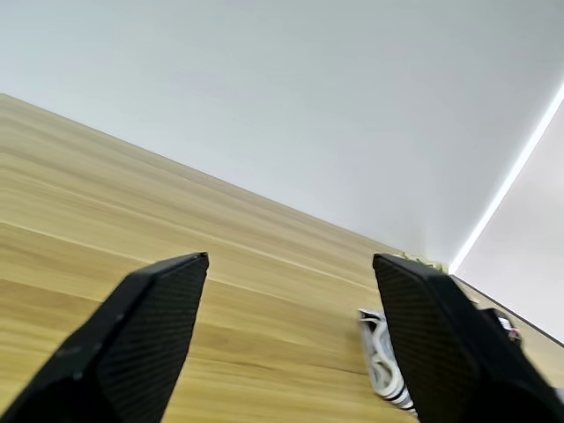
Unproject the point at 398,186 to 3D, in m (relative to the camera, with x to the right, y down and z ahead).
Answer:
(0.327, -0.128, 0.777)

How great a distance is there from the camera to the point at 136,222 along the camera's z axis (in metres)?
0.336

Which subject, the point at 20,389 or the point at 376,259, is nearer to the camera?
the point at 376,259

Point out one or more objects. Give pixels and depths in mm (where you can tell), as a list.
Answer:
- pale wall (309, 106): 628 mm
- T-shirt (384, 370)

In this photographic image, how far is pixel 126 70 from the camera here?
1.724 feet

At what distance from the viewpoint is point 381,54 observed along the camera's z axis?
612mm

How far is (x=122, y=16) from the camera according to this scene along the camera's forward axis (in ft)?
1.606

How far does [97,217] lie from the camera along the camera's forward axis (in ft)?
1.018

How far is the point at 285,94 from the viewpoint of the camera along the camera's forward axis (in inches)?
23.85

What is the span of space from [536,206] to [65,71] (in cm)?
123.8

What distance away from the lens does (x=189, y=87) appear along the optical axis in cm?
56.0

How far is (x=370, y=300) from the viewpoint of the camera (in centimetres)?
43.9

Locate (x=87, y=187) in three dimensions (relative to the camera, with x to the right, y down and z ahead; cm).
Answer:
(-26.8, -5.8, 36.1)

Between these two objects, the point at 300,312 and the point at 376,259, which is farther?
the point at 300,312

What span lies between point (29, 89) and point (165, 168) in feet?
0.951

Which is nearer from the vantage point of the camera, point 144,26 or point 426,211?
point 144,26

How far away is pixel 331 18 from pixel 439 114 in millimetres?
369

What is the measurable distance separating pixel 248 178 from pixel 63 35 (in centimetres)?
43.1
